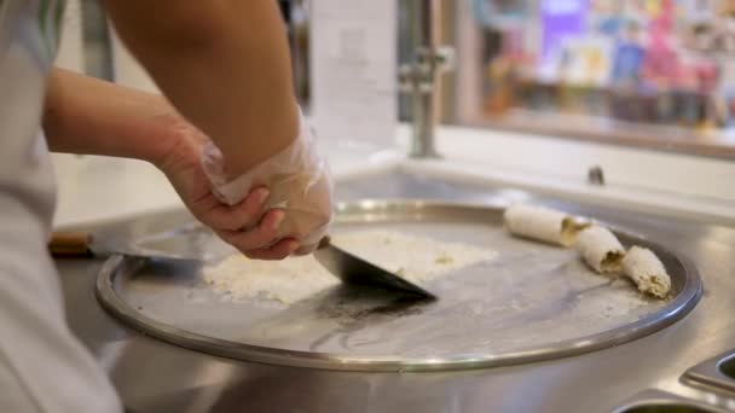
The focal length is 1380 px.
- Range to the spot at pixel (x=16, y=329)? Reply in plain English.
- Roughly 783 millimetres from the viewpoint.
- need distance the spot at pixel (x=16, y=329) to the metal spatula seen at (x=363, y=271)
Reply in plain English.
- About 394 millimetres, straight-line.
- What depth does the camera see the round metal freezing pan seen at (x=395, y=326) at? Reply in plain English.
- Roughly 1040 millimetres.
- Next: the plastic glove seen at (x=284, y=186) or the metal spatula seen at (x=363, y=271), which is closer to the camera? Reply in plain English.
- I'd say the plastic glove.
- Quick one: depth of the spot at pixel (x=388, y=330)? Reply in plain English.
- Estimated at 1033 millimetres.
